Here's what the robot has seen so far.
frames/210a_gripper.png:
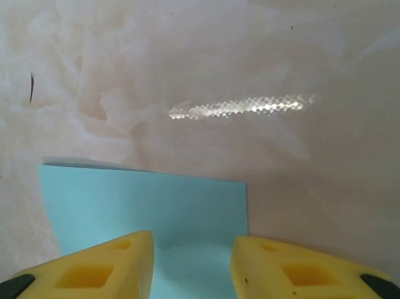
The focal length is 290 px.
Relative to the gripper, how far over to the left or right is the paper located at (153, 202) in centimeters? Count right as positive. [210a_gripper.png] -1.6
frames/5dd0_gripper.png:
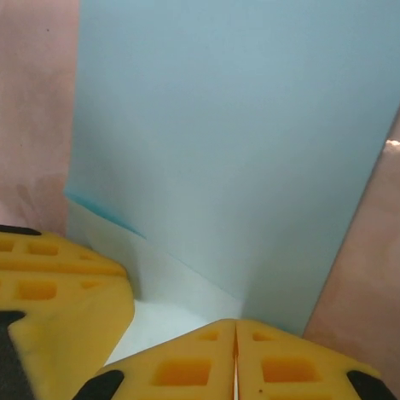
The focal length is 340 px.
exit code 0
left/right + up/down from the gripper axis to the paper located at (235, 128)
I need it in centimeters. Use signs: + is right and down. (-0.1, -5.4)
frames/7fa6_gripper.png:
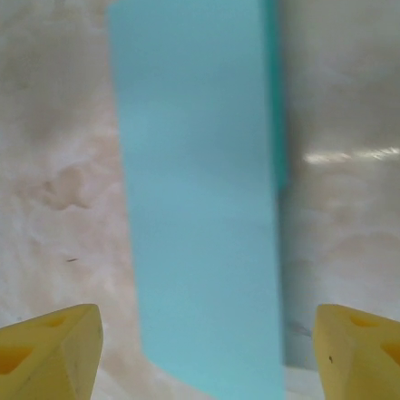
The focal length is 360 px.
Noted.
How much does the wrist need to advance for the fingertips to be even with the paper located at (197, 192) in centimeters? 8.5
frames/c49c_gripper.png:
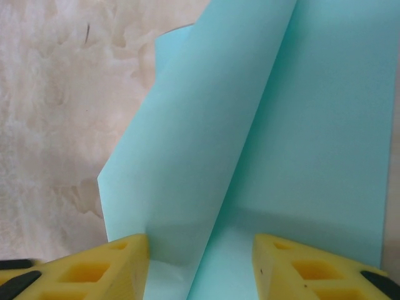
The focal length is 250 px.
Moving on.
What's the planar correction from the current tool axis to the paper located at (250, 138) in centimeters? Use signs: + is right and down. (1.9, -3.7)
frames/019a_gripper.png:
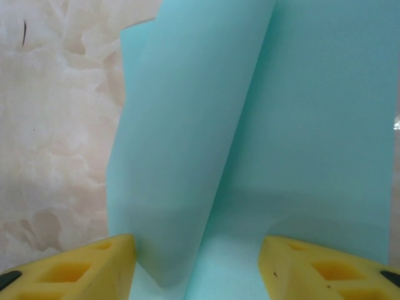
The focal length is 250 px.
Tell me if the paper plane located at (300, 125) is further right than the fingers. Yep
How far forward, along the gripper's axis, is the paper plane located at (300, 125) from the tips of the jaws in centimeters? 0.7
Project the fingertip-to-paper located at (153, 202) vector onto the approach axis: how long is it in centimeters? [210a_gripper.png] 1.5
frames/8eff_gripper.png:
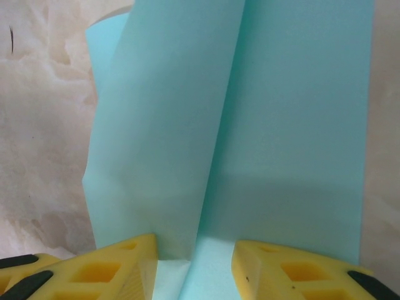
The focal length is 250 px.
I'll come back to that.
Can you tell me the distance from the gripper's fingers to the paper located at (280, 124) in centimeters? 5.5
